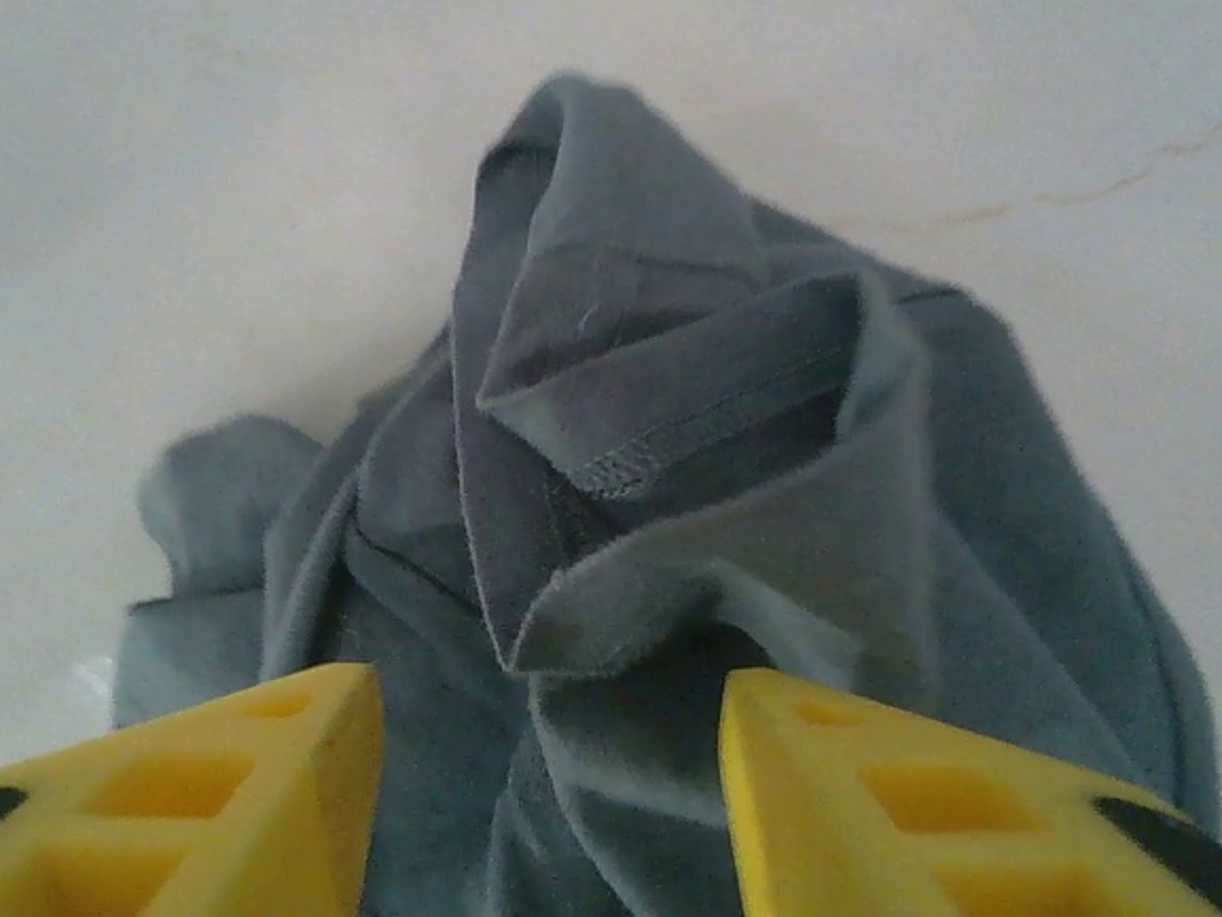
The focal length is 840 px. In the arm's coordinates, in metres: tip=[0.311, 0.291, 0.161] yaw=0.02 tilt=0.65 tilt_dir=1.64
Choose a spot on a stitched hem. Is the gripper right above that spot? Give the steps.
Stitched hem: pixel (714, 433)
Going straight down, the gripper lands at: (557, 680)
Error right in the picture ≈ 0.024 m
Error up in the picture ≈ 0.036 m
Picture right, in the arm's axes = (cos(yaw), sin(yaw)) = (cos(0.02), sin(0.02)) = (1.000, 0.020)
Picture up, in the arm's axes = (-sin(yaw), cos(yaw)) = (-0.020, 1.000)
Move = error right × picture right + error up × picture up = 0.024 × (1.000, 0.020) + 0.036 × (-0.020, 1.000) = (0.023, 0.036) m
Goal = tip + move = (0.311, 0.291) + (0.023, 0.036) = (0.334, 0.327) m
Length of the move = √(0.023² + 0.036²) = 0.043 m
Lined up (within 0.02 m)? 0.043 ≥ 0.02, so no
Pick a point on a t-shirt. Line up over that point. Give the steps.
T-shirt: pixel (714, 475)
Going straight down, the gripper lands at: (557, 680)
Error right in the picture ≈ 0.024 m
Error up in the picture ≈ 0.030 m
Picture right, in the arm's axes = (cos(yaw), sin(yaw)) = (cos(0.02), sin(0.02)) = (1.000, 0.020)
Picture up, in the arm's axes = (-sin(yaw), cos(yaw)) = (-0.020, 1.000)
Move = error right × picture right + error up × picture up = 0.024 × (1.000, 0.020) + 0.030 × (-0.020, 1.000) = (0.023, 0.030) m
Goal = tip + move = (0.311, 0.291) + (0.023, 0.030) = (0.334, 0.321) m
Length of the move = √(0.023² + 0.030²) = 0.038 m
Already lined up (within 0.02 m)? 0.038 ≥ 0.02, so no
